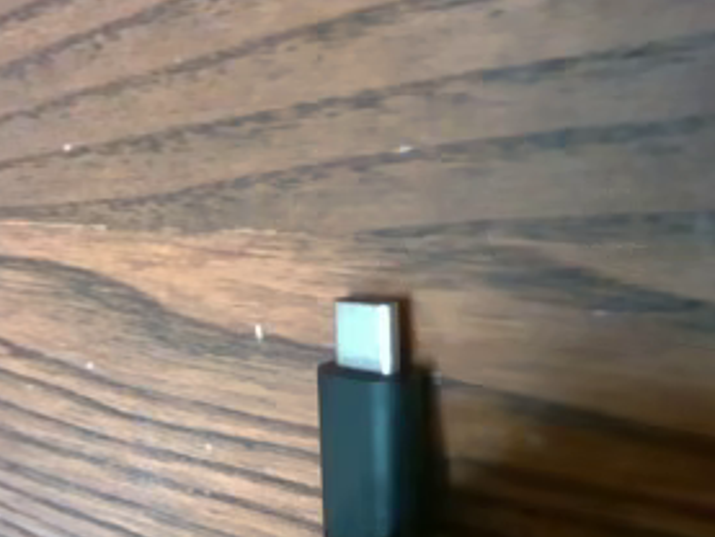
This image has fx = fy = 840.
pixel x=11, y=362 distance to camera (centimetres): 13.4
distance from camera to pixel x=362, y=486 (centimetres): 8.6
pixel x=597, y=458 ↔ pixel x=644, y=458 distance (centimetres): 0.5
